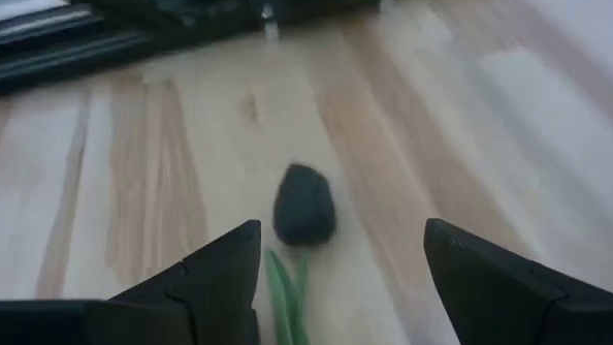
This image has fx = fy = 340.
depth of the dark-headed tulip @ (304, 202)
around 7 in
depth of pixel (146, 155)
around 10 in
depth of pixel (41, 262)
around 8 in
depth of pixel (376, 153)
around 9 in
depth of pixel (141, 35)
around 12 in
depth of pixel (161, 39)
around 12 in
